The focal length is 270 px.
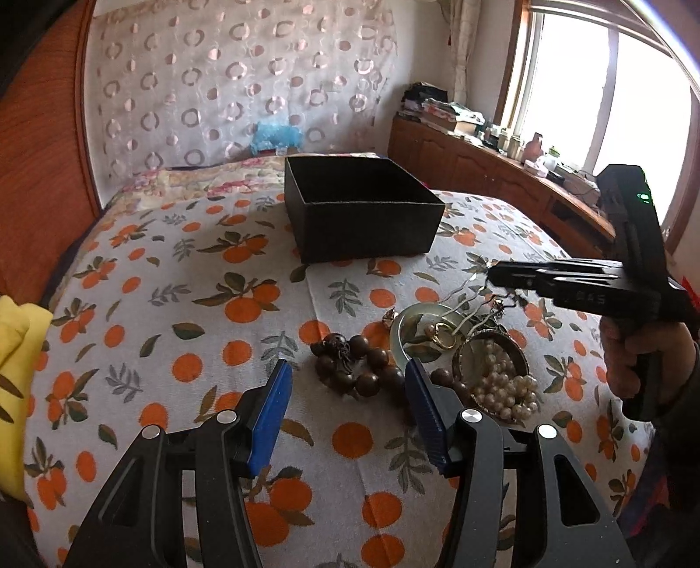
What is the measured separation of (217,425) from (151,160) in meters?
2.197

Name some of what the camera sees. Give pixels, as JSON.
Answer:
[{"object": "wooden bead bracelet", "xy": [354, 366]}]

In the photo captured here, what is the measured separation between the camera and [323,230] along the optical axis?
202mm

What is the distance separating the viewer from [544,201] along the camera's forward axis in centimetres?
101.7

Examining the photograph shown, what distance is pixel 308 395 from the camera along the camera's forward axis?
144 mm

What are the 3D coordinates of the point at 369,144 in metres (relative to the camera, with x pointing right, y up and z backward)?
(0.165, 1.282, -1.994)

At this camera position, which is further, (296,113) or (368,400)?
(296,113)

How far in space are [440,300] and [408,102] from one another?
226.1 centimetres

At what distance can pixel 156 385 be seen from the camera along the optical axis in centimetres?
12.8

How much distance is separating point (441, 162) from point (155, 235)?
1.818 m

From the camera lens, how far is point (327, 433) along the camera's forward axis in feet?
0.424

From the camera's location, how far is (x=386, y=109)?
71.70 inches

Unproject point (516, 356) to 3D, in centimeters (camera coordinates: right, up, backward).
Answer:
(11.7, -4.1, -16.0)

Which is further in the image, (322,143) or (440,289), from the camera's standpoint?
(322,143)

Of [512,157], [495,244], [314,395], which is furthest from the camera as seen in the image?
[512,157]

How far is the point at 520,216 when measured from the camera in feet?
1.328

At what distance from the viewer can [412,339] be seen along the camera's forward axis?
7.15 inches

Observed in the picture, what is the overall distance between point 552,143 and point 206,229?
6.003ft
